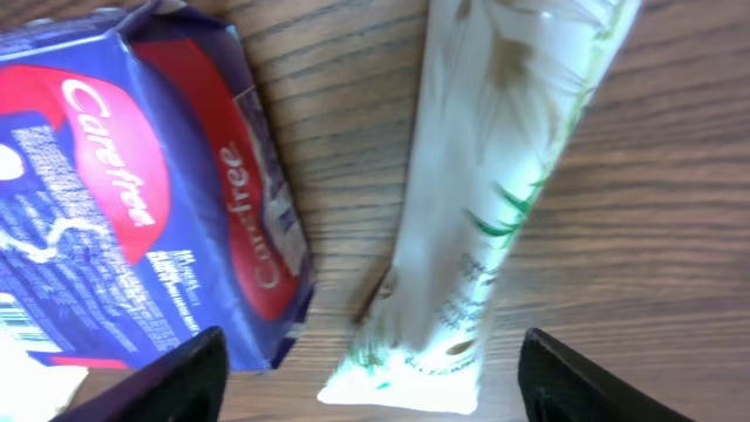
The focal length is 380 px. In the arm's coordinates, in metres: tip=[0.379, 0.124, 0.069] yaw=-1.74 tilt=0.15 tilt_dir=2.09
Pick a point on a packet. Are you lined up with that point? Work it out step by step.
Packet: at (155, 245)
Going straight down, the gripper lands at: (393, 202)
Error right in the image ≈ -0.069 m
Error up in the image ≈ 0.011 m, ignoring height (the point only appears below the landing spot because of the viewpoint)
Image right, in the arm's axes = (cos(yaw), sin(yaw)) = (cos(-1.74), sin(-1.74)) = (-0.168, -0.986)
Image up, in the arm's axes = (-sin(yaw), cos(yaw)) = (0.986, -0.168)
Move = error right × image right + error up × image up = -0.069 × (-0.168, -0.986) + 0.011 × (0.986, -0.168) = (0.022, 0.066) m
Target = tip + move = (0.379, 0.124) + (0.022, 0.066) = (0.401, 0.190) m
Distance to move = √(0.022² + 0.066²) = 0.070 m
Lined up (within 0.02 m)? 0.070 ≥ 0.02, so no
